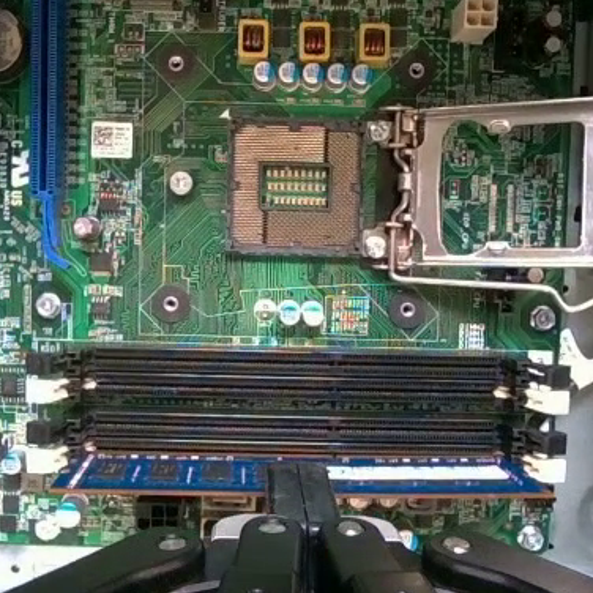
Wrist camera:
In the real world, how wide is the open processor socket? Report lengths in centimeters. Number only.
4
What distance is there between the green motherboard located at (172, 267) and the ram located at (172, 470)? Report lengths in centimeters. Number only.
6
